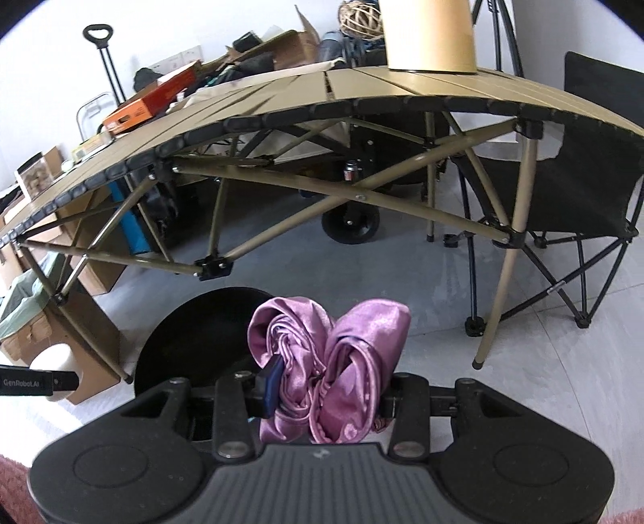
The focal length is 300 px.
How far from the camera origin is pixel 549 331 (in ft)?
1.79

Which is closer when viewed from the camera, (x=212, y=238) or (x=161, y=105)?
(x=212, y=238)

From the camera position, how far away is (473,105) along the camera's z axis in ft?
0.51

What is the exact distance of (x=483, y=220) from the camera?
727mm

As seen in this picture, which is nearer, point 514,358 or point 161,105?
point 514,358

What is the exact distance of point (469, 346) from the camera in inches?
22.62

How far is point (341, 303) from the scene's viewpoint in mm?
723

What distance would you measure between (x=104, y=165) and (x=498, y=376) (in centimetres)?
70.4

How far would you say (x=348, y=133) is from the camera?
71.8 cm

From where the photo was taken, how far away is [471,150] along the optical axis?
0.40 metres

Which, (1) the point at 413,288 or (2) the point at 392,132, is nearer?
(2) the point at 392,132

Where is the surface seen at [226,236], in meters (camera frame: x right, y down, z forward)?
(-0.358, -0.201, 1.054)

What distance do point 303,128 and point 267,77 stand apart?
0.563 feet

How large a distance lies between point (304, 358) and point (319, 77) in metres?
0.47

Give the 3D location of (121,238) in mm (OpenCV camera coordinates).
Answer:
(-837, -216, 1022)

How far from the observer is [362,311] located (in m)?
0.10

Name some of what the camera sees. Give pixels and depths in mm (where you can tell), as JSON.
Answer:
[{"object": "crumpled purple satin cloth", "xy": [329, 362], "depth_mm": 108}, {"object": "tan jug", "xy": [429, 36]}, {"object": "black folding chair", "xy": [583, 193]}]

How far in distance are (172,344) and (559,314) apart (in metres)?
0.82
